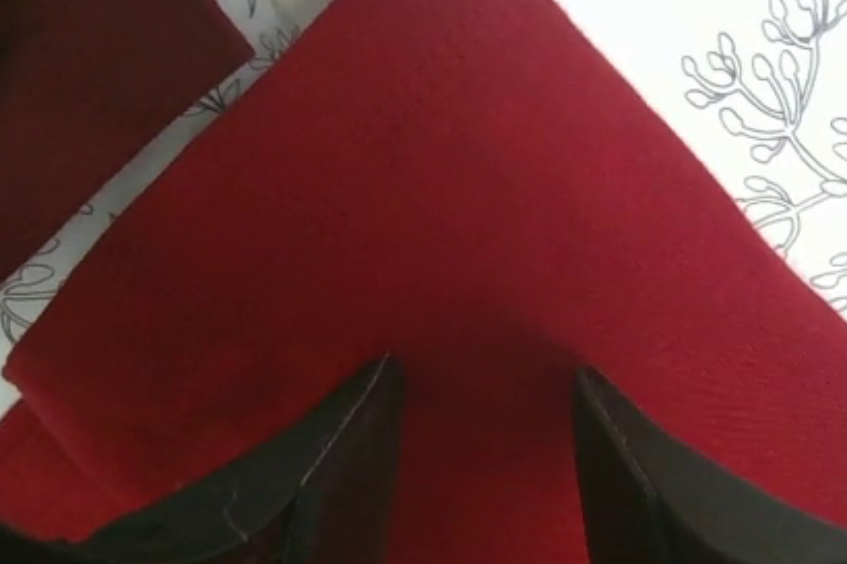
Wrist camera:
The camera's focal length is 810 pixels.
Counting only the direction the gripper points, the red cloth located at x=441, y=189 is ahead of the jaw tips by 24 millimetres.
